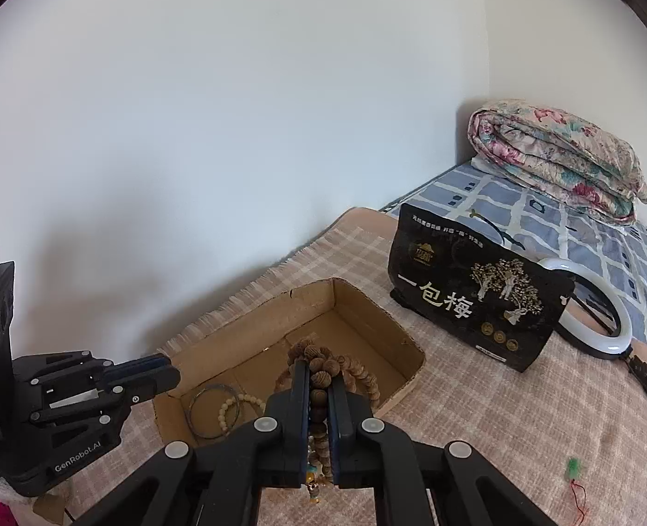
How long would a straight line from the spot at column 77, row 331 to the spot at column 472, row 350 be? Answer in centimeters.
53.4 centimeters
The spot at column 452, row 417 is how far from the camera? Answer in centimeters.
26.0 centimeters
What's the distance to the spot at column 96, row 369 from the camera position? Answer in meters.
0.141 meters
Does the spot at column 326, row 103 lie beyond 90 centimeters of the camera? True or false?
false
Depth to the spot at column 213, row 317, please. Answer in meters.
0.399 meters
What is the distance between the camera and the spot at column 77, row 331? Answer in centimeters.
27.0 centimeters
